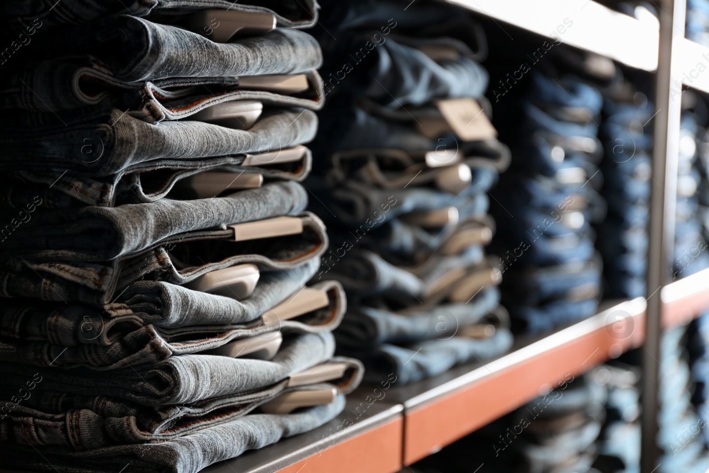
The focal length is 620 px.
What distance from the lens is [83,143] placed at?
392 mm

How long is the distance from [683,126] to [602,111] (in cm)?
31

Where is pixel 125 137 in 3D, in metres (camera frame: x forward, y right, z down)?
(0.38, -0.14, -0.06)

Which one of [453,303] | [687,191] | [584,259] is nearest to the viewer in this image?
[453,303]

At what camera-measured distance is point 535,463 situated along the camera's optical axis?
0.97 metres

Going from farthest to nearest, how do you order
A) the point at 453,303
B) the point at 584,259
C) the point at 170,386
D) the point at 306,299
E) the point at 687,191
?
1. the point at 687,191
2. the point at 584,259
3. the point at 453,303
4. the point at 306,299
5. the point at 170,386

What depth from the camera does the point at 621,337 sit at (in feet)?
3.40

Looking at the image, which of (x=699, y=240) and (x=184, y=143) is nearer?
(x=184, y=143)

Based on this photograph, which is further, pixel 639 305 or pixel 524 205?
pixel 639 305

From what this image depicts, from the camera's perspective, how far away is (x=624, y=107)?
3.68ft

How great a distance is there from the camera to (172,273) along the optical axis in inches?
16.6

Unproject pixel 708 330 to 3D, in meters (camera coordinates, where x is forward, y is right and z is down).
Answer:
(1.54, 0.88, 0.23)

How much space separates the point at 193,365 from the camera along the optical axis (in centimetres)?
42

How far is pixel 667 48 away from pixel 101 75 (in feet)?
3.22

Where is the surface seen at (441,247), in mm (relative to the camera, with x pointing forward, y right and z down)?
(790, 110, 14)

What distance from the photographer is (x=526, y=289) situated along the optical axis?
3.06 ft

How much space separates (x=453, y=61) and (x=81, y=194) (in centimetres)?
51

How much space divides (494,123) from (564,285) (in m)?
0.28

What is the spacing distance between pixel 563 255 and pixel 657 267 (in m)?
0.26

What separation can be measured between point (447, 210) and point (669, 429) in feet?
2.96

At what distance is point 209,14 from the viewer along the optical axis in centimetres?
44

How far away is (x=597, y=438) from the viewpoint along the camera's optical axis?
1.18 meters

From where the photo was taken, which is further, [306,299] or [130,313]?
[306,299]
